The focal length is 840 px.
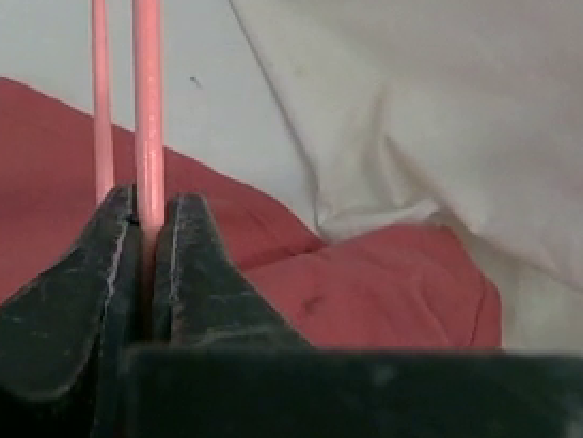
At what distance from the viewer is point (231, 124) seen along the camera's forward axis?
0.554 m

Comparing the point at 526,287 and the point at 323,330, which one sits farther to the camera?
the point at 526,287

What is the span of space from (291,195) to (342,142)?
0.048 m

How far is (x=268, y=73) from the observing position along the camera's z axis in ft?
1.860

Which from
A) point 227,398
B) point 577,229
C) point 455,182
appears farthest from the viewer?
point 455,182

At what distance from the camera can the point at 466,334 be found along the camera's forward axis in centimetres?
48.1

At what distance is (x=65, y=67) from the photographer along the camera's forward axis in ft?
1.765

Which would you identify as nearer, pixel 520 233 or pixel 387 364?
pixel 387 364

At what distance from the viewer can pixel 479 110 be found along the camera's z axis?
516 millimetres

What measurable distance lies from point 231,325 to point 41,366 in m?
0.021

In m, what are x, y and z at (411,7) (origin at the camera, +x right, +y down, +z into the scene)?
(0.075, -0.133, 0.527)

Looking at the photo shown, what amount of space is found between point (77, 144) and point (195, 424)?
0.507m

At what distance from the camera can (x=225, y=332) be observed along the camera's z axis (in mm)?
86

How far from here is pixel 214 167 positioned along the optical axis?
21.37 inches

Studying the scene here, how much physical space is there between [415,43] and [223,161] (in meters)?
0.145

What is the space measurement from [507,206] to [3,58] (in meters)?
0.327

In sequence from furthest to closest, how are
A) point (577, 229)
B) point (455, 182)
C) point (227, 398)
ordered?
point (455, 182), point (577, 229), point (227, 398)

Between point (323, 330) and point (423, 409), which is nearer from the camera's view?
point (423, 409)

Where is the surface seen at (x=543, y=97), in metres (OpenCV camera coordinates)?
(0.135, -0.067, 0.467)

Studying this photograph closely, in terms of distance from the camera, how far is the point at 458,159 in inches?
20.61

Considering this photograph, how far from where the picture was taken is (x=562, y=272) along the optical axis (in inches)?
18.10

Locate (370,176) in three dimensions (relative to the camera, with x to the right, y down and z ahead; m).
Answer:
(0.049, -0.028, 0.544)

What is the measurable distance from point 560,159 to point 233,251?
0.194 meters
